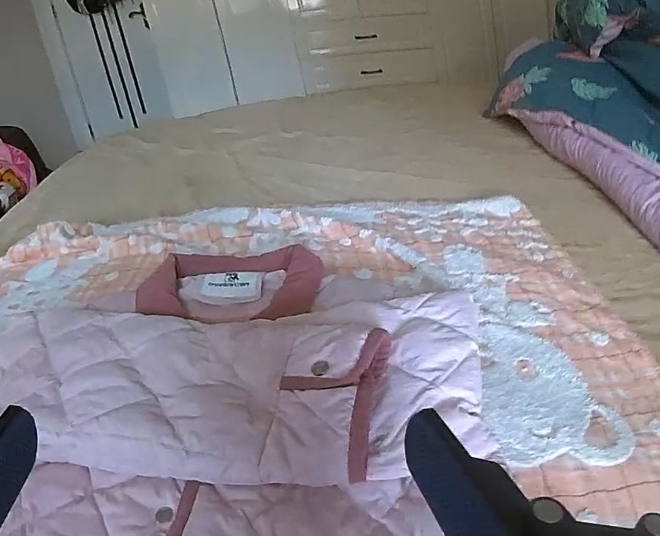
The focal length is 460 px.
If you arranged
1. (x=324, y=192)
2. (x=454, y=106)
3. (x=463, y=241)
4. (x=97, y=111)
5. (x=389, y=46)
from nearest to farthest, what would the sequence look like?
(x=463, y=241) → (x=324, y=192) → (x=454, y=106) → (x=389, y=46) → (x=97, y=111)

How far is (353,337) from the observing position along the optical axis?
37.6 cm

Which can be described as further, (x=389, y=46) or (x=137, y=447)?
(x=389, y=46)

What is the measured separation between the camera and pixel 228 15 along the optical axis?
7.378 ft

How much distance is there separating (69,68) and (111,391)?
11.022 feet

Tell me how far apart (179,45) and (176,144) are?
1.429m

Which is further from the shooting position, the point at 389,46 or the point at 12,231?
the point at 389,46

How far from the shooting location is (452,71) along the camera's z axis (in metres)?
2.479

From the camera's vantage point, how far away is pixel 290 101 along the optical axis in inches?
62.66

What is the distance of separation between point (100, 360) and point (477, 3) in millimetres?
2723

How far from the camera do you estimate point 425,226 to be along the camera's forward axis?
69.4 cm

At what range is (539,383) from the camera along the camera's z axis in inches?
16.31

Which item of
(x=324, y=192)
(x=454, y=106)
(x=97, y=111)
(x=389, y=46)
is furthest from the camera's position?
(x=97, y=111)

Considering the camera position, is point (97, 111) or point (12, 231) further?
point (97, 111)

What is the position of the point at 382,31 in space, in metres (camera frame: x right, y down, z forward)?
(0.358, -1.325, 2.350)

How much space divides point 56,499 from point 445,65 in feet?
8.960

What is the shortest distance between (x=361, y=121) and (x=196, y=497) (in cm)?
113.5

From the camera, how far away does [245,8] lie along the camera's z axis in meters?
2.238

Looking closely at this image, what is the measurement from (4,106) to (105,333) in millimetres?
2730

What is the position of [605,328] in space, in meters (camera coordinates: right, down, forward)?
(0.330, 0.064, 0.464)

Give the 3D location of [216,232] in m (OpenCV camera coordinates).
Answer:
(-0.181, -0.057, 0.715)

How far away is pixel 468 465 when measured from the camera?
0.283 ft

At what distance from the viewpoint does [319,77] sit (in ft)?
8.128
